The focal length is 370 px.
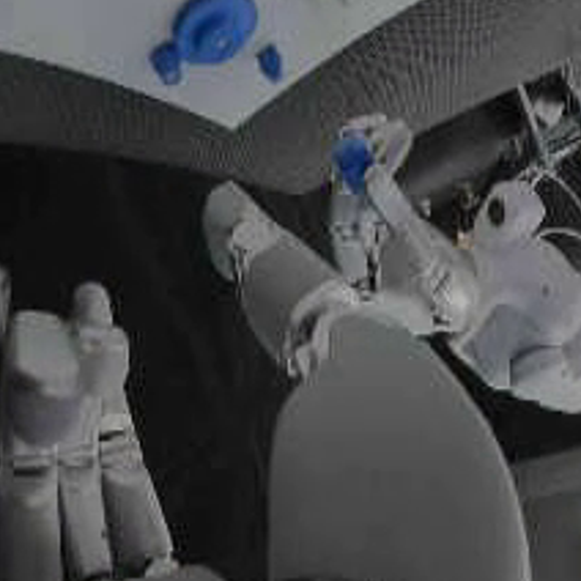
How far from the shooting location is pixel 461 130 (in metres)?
1.50

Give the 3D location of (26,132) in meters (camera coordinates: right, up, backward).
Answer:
(-0.203, 0.112, -0.238)

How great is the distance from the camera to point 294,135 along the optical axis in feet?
1.74

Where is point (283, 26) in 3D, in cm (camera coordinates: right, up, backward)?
(0.4, 17.7, -29.1)

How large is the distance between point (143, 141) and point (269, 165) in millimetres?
282

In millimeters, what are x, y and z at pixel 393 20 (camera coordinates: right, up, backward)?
(112, 212, -342)

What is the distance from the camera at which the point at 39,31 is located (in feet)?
0.55

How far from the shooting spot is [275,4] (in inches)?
10.24

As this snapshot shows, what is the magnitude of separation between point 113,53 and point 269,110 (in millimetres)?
229

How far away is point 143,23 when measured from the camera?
215 mm

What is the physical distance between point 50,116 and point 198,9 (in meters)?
0.14

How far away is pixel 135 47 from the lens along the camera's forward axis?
232 millimetres

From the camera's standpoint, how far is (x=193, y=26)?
22.5 cm

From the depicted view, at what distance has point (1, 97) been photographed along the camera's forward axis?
0.626 feet

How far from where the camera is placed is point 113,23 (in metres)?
0.20

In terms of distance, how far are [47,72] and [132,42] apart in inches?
2.41
